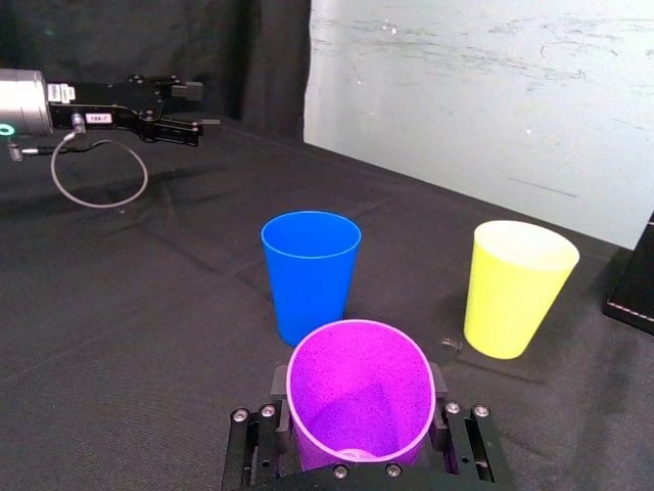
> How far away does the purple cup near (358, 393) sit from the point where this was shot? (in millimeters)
185 mm
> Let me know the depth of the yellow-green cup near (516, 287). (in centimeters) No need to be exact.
24 cm
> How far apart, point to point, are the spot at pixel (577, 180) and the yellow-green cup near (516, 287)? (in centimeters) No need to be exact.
54 cm
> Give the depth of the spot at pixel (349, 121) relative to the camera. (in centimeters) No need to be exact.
98 cm
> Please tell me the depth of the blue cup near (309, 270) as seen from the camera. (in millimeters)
235 mm
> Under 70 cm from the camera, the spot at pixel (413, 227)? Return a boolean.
true
